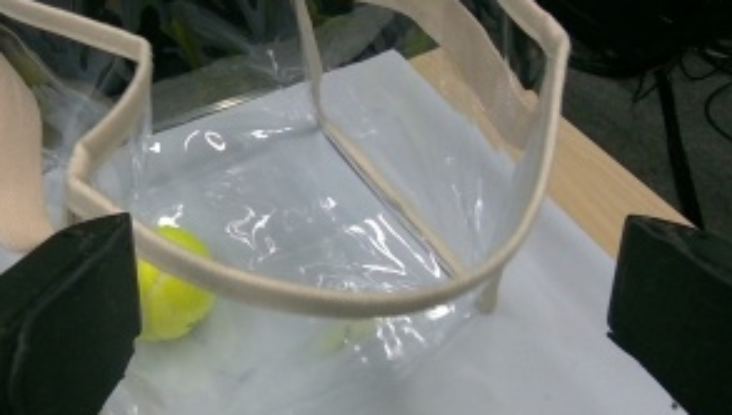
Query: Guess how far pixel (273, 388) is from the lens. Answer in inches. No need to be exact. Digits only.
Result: 13
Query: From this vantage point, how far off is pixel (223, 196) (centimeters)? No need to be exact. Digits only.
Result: 40
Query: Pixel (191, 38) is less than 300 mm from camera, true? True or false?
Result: False
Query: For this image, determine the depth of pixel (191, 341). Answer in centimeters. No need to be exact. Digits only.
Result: 33
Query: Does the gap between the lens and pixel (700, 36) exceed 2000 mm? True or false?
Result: False
